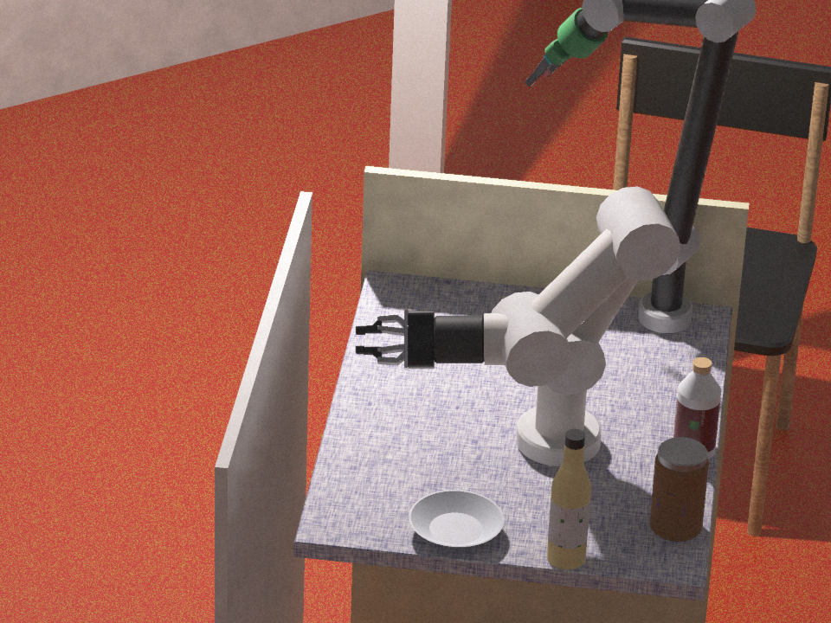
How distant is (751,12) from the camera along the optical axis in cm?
535.6

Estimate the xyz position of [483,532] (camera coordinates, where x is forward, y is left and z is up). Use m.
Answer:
(5.187, -0.105, -0.342)

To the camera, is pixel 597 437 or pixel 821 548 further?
pixel 821 548

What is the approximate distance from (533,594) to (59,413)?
1280mm

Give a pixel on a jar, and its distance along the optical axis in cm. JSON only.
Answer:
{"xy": [679, 489], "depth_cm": 513.2}

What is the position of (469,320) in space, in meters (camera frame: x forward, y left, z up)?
(5.168, -0.083, -0.014)

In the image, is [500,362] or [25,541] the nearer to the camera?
[500,362]

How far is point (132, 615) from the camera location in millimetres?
6396

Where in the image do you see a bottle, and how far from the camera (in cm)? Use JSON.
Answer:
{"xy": [570, 506], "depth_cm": 506.0}

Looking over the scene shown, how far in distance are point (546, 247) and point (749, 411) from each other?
1416 millimetres

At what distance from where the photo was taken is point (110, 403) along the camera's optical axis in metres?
6.98

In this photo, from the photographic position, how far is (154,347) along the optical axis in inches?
282.05

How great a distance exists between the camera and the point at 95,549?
6564 millimetres

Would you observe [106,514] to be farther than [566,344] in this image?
Yes

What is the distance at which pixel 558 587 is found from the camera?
613.5 cm

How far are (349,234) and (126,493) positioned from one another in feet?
3.60

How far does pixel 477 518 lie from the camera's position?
17.118 feet

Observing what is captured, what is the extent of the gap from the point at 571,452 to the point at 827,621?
1.58 m

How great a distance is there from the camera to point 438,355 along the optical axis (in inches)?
203.30
